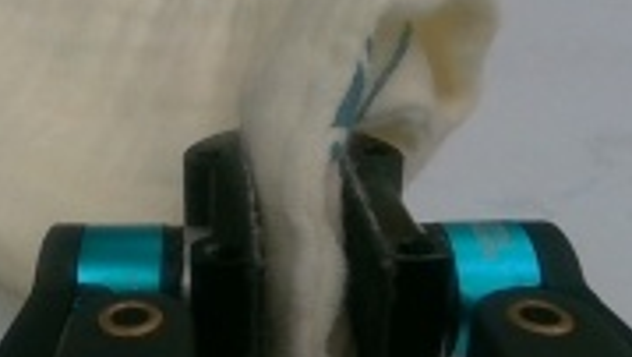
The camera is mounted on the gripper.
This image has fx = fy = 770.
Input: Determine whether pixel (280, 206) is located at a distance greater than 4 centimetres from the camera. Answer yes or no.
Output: yes
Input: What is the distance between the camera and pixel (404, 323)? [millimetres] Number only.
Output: 79
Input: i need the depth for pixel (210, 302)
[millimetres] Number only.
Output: 74
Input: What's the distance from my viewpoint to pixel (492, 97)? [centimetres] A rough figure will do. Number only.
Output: 27
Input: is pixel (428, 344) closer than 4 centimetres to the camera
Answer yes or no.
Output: no
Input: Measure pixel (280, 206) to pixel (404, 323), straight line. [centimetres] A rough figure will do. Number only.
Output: 2
